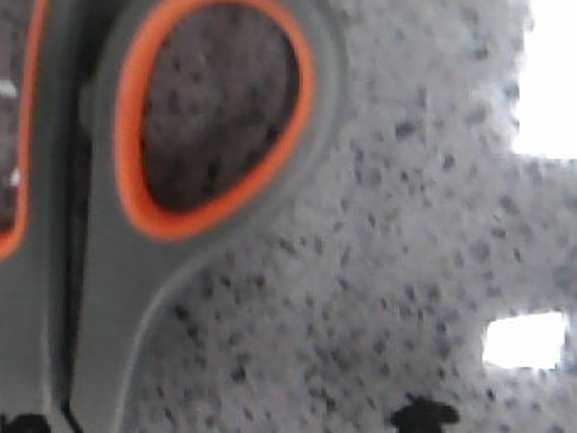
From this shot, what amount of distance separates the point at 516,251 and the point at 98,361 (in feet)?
0.251

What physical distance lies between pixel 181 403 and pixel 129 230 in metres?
0.038

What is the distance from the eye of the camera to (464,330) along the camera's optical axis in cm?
15.0

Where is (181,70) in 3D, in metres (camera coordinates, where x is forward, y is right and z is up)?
(0.144, -0.019, 0.025)

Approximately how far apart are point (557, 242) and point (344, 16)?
0.052 meters

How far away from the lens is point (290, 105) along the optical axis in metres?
0.144

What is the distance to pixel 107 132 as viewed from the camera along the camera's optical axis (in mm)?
138

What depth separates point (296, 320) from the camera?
152mm

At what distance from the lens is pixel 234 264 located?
0.151 meters

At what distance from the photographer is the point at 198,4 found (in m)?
0.135

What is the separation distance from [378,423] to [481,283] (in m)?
0.032

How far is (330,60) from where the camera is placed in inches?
5.21

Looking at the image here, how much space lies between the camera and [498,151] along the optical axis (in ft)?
0.466

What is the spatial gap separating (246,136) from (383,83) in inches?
0.98

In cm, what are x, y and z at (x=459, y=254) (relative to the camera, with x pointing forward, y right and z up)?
(14.7, 2.9, -0.7)

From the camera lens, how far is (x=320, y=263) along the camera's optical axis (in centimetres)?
14.9

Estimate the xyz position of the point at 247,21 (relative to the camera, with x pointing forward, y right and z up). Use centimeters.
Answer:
(14.2, -0.7, 3.3)

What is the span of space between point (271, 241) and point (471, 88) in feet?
0.139
